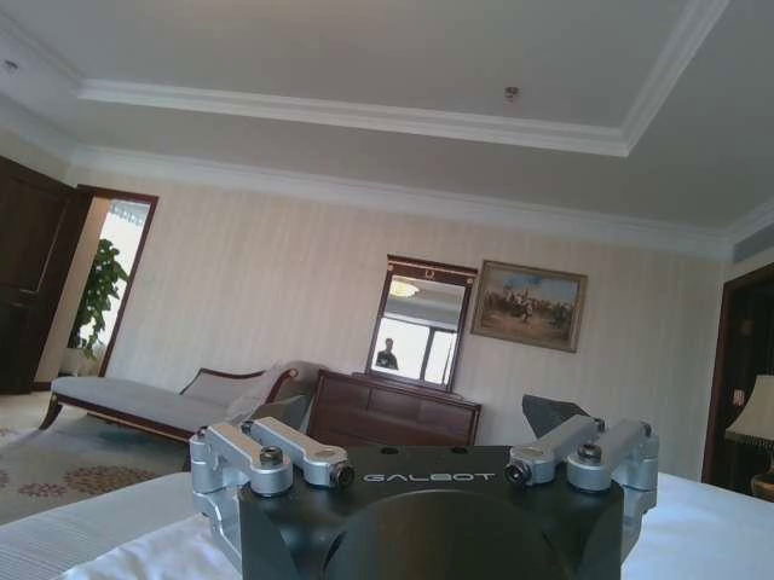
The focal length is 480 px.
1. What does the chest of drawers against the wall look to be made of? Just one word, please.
Wood
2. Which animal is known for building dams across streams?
Beavers are known for building dams across streams.
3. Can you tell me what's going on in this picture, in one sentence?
A robotic gripper is held above a white surface in a tilted view of an elegant room with a chaise longue, a dresser, a mirror and a painting.
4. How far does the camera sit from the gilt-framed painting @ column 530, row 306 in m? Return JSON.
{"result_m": 3.6}
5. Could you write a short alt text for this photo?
Tilted view past a robot gripper into a classically furnished room.
